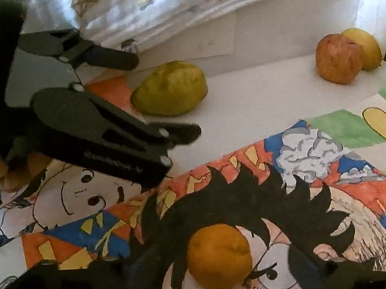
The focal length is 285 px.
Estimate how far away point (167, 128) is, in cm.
18.5
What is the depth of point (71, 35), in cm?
18.7
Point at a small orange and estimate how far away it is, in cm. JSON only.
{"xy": [220, 256], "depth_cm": 14.7}
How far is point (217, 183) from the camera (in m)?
0.21
